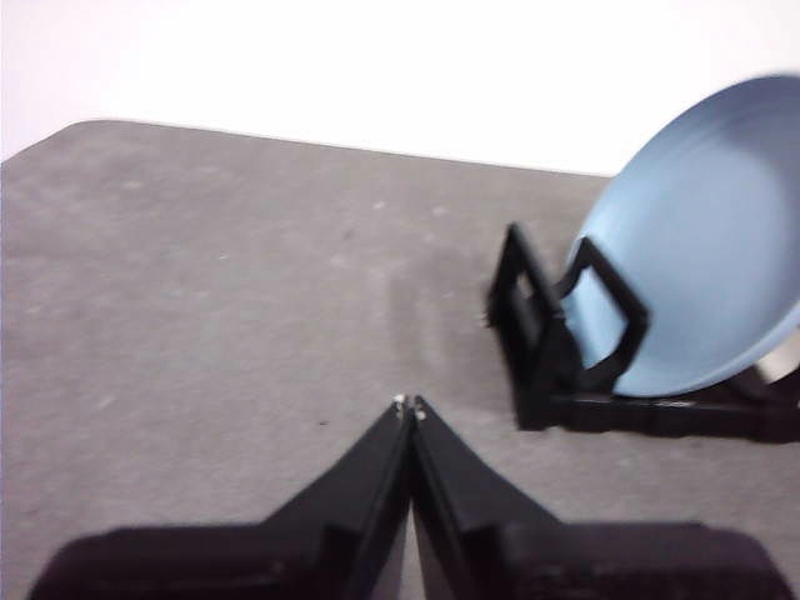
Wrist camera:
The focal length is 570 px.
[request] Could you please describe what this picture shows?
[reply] A light blue plate leans in a black rack on a mottled grey surface, with the dark fingers of a gripper in the foreground.
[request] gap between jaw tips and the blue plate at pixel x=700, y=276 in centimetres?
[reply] 28.2 cm in a straight line.
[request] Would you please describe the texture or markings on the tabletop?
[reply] It has a mottled, stone-like look with small pale and dark specks.
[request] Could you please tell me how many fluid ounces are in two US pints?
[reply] Two US pints contain 32 US fluid ounces.
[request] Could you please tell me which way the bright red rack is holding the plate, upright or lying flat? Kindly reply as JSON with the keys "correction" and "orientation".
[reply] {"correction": "The rack is black, not bright red.", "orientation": "tilted upright"}
